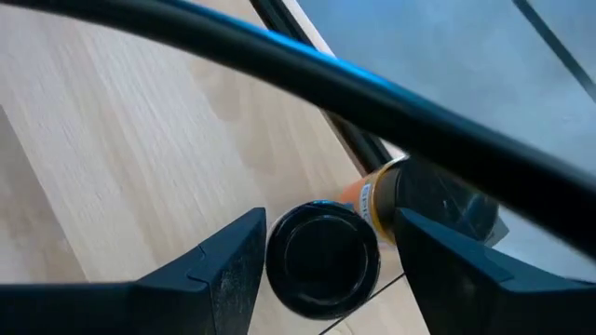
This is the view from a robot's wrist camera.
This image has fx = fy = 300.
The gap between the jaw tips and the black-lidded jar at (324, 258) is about 0.6 inches.
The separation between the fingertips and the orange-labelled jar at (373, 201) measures 1.2 inches.
